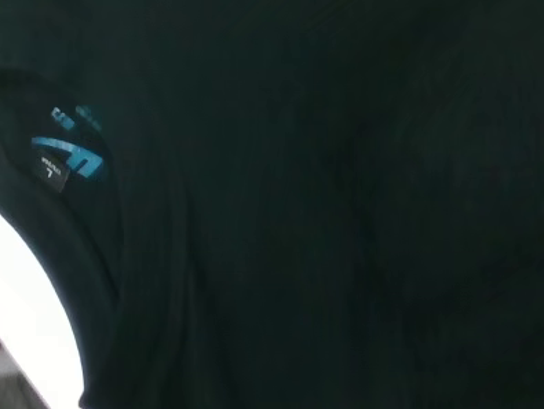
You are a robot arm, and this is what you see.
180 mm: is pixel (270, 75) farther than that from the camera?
yes

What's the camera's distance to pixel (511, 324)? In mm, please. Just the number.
255

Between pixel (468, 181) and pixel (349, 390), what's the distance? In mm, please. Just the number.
77

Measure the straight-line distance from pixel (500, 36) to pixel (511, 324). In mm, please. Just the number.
88

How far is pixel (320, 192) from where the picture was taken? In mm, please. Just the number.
284

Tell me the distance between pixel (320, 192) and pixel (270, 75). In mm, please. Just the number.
47

